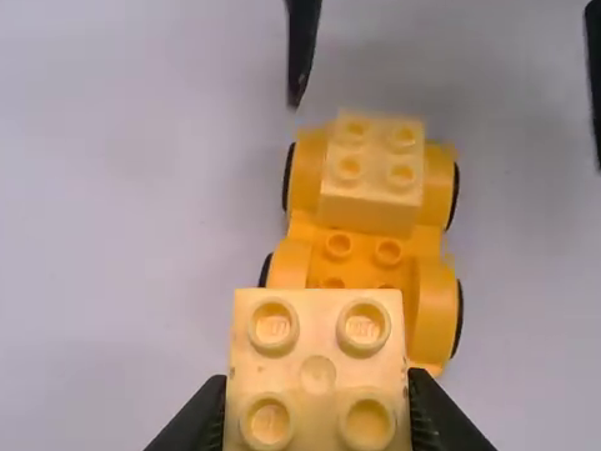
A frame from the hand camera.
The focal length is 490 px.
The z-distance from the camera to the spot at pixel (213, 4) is twenty-seven centimetres.
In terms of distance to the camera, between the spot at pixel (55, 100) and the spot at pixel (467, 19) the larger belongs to the spot at pixel (467, 19).
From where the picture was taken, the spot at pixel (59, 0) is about twenty-seven centimetres away.
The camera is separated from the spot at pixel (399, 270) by fifteen centimetres.
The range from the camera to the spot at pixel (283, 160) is twenty-one centimetres.
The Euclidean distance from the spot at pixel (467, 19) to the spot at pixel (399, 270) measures eighteen centimetres.
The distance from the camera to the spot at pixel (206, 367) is sixteen centimetres.
